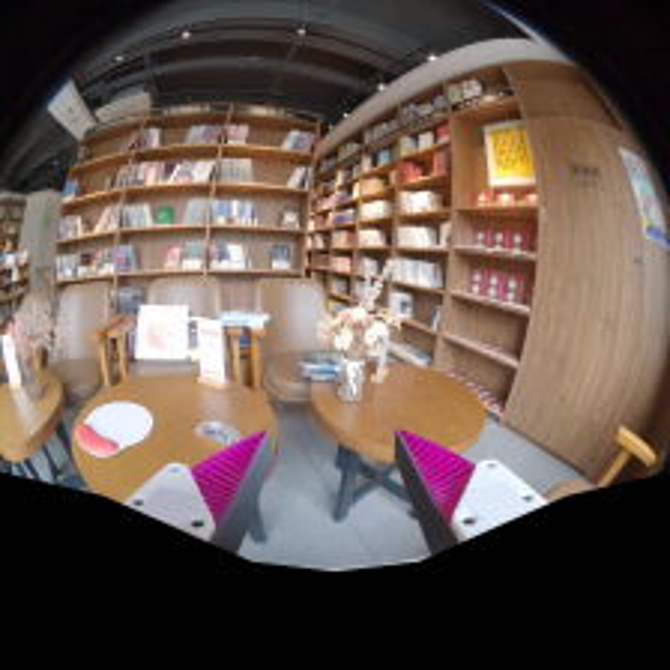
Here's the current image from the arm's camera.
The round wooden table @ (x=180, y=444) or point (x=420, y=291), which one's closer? The round wooden table @ (x=180, y=444).
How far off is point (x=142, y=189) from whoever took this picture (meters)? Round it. Approx. 1.51 m.
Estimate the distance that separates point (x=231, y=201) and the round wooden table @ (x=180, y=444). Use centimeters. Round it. Approx. 205 cm.
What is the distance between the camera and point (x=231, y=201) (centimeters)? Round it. Approx. 190 cm.
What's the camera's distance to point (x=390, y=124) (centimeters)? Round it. Approx. 245 cm.
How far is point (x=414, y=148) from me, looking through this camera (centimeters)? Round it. Approx. 228 cm.
